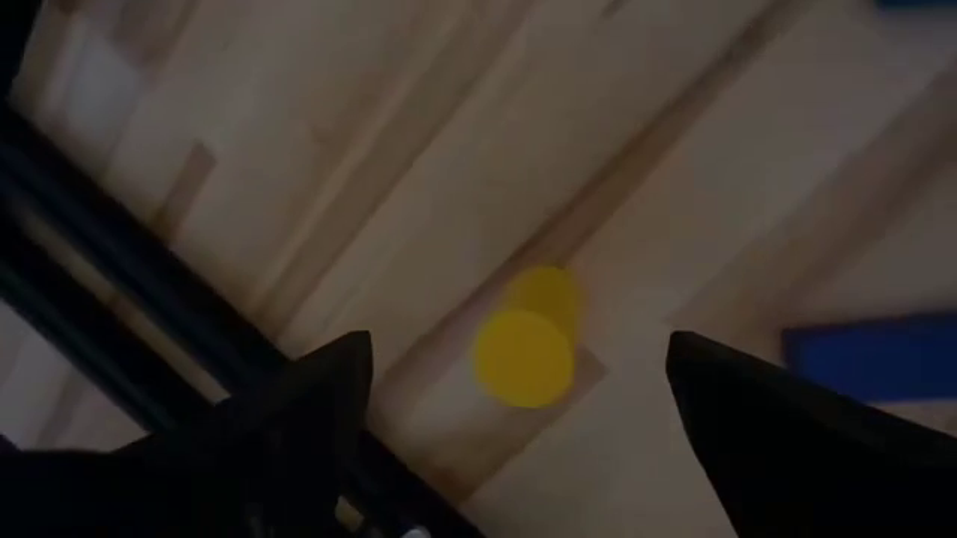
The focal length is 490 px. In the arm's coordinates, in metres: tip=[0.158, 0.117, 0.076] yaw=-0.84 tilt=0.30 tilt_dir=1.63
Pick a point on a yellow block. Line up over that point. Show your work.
Yellow block: pixel (524, 351)
Where the gripper would land: (538, 332)
Error right in the image ≈ -0.004 m
Error up in the image ≈ -0.006 m
Image right, in the arm's axes = (cos(yaw), sin(yaw)) = (cos(-0.84), sin(-0.84)) = (0.667, -0.745)
Image up, in the arm's axes = (-sin(yaw), cos(yaw)) = (0.745, 0.667)
Move = error right * image right + error up * image up = -0.004 * (0.667, -0.745) + (-0.006) * (0.745, 0.667) = (-0.007, -0.001) m
Target = tip + move = (0.158, 0.117) + (-0.007, -0.001) = (0.151, 0.116) m
Length of the move = sqrt((-0.007)^2 + (-0.001)^2) = 0.007 m
Lined up before the move (within 0.02 m)? 0.007 < 0.02, so yes
